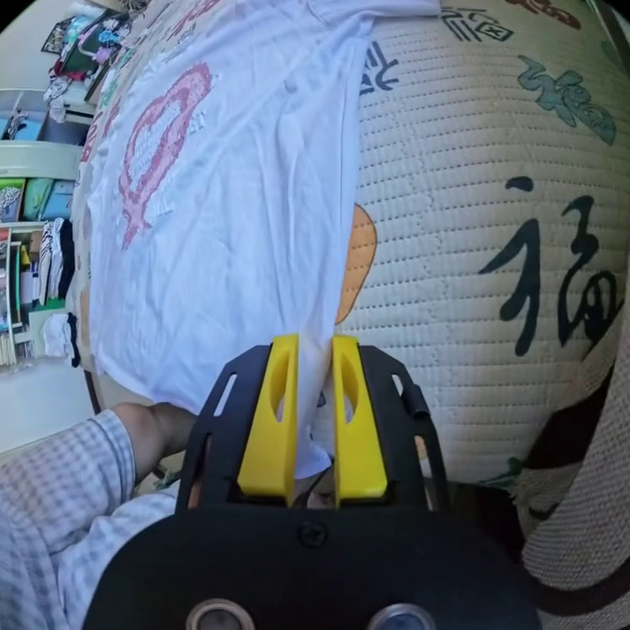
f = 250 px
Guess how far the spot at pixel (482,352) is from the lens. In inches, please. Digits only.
4.4
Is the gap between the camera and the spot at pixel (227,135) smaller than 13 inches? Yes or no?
Yes.
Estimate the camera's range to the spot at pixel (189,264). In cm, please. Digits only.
20.4
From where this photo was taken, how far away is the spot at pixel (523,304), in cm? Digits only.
9.9
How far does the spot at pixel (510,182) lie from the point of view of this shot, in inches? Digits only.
3.8
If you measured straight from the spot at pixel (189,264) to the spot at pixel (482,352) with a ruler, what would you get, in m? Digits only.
0.228
